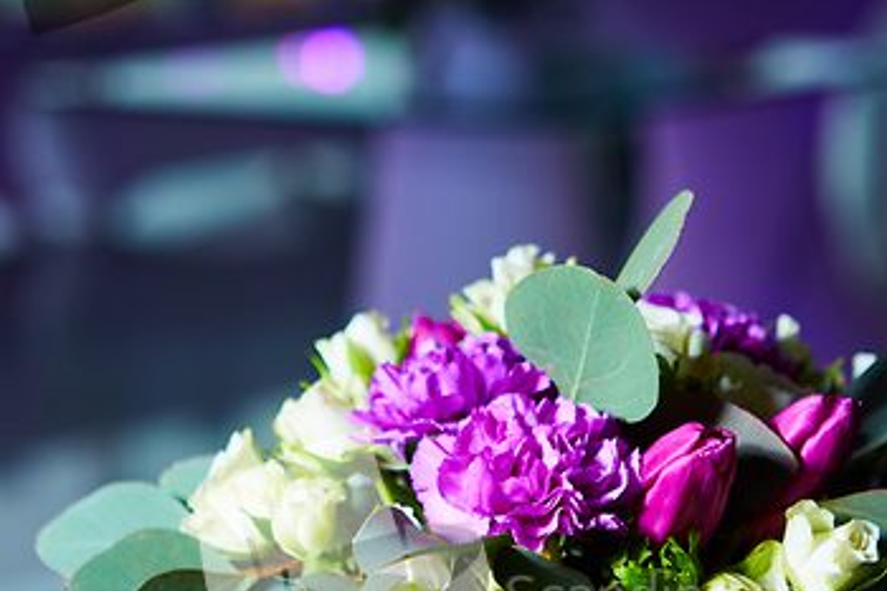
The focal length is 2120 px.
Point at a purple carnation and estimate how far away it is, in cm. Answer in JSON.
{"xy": [528, 473], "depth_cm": 58.9}
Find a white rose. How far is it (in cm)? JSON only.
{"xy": [236, 500], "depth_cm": 63.0}
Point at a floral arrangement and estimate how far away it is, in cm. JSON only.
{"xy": [518, 513], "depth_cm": 58.8}
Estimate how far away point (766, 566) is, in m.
0.612
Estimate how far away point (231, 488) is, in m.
0.632
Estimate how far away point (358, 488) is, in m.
0.626
